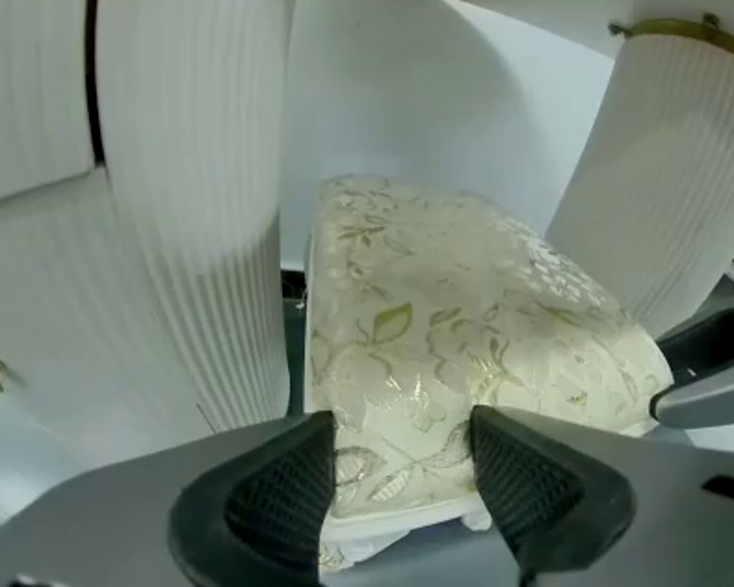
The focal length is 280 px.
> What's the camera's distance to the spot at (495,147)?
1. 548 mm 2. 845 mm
1. 548 mm
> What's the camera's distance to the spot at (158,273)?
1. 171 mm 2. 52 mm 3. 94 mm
1. 171 mm
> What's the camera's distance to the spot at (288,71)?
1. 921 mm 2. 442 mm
2. 442 mm
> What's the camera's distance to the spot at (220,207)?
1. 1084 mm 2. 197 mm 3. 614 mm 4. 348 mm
2. 197 mm
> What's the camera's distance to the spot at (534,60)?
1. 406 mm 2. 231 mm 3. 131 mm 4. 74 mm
1. 406 mm
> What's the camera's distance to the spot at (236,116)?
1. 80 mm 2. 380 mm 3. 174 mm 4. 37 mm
3. 174 mm
